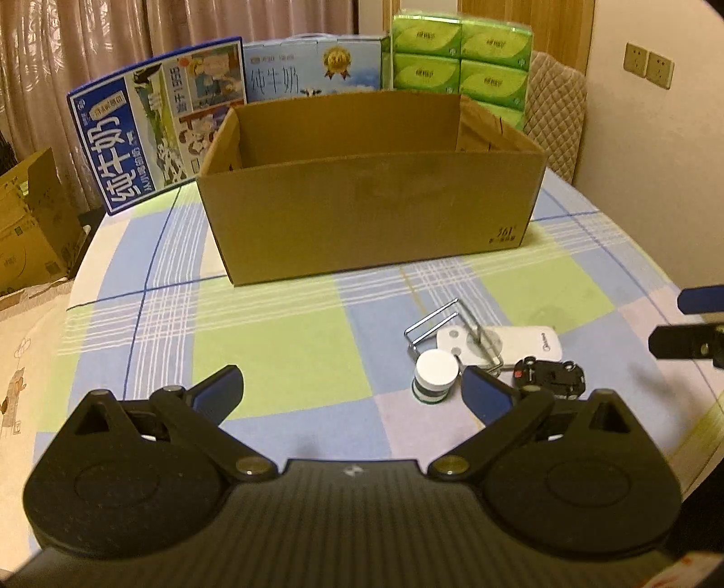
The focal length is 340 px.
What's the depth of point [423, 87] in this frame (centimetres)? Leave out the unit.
56.5

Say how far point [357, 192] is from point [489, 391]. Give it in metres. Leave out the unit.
0.214

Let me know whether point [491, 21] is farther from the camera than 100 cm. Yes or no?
no

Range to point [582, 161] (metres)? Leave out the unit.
0.864

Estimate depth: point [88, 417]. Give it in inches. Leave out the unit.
2.6

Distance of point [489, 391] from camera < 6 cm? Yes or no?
no

